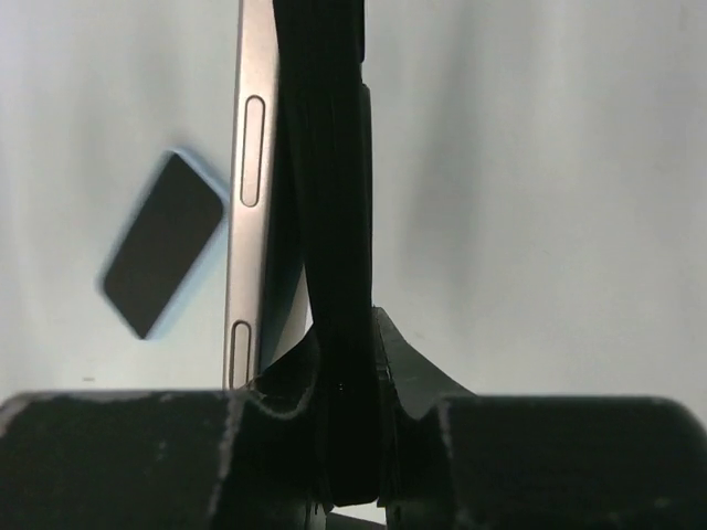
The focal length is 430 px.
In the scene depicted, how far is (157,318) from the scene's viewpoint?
349mm

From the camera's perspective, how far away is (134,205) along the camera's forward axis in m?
0.353

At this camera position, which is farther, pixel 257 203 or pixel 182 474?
pixel 257 203

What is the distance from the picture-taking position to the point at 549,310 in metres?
0.236

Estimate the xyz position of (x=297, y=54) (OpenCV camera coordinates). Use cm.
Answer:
(-0.9, -3.3, 6.6)

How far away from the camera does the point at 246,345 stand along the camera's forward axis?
9.6 centimetres

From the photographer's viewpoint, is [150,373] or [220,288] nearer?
[220,288]

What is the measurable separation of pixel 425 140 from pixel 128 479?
24.5cm

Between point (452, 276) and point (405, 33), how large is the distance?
144 millimetres

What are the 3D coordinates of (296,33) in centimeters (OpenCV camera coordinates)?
(-0.9, -3.5, 6.5)

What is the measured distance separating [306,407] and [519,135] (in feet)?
0.693

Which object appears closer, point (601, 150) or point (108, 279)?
point (601, 150)

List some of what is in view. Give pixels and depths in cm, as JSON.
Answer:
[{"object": "black phone case", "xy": [326, 165], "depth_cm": 7.2}]

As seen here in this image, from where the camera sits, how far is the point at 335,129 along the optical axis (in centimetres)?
7.0

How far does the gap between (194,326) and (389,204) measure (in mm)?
188

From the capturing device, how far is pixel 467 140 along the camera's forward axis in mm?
243

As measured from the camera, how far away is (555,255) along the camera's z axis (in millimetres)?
232

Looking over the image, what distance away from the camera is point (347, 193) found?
0.074m
